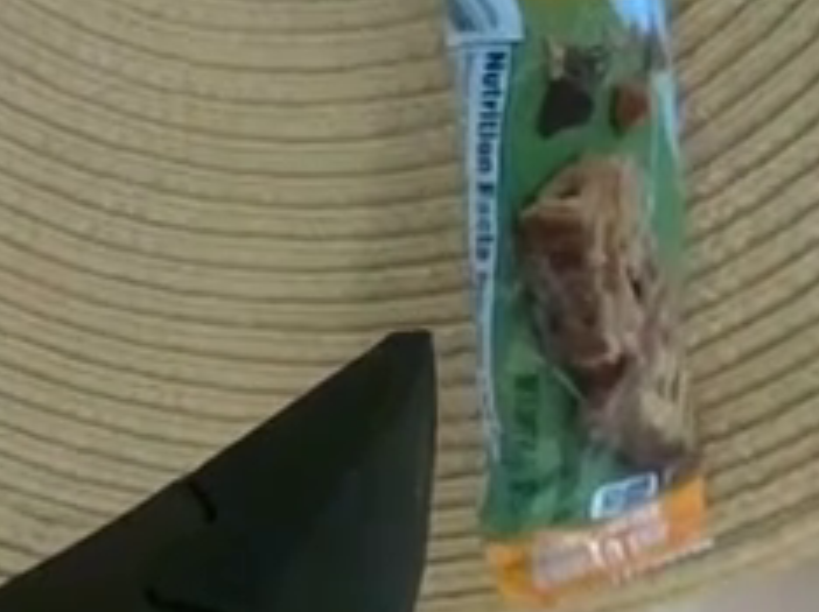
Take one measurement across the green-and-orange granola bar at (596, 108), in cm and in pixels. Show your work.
Physical size ~ 3.0 cm
Endpoints: (461, 117), (678, 104)
Size in pixels = sqrt((678 - 461)**2 + (117 - 104)**2) = 217 px
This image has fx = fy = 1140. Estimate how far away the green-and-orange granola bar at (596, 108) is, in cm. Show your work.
Distance from the camera = focal length * physical size / size in pixels = 1140 * 3.0 / 217 = 15.8 cm
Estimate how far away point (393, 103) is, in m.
0.174
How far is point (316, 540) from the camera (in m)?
0.069
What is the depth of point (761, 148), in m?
0.172
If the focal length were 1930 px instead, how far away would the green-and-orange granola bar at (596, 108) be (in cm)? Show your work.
Distance from the camera = focal length * physical size / size in pixels = 1930 * 3.0 / 217 = 26.7 cm
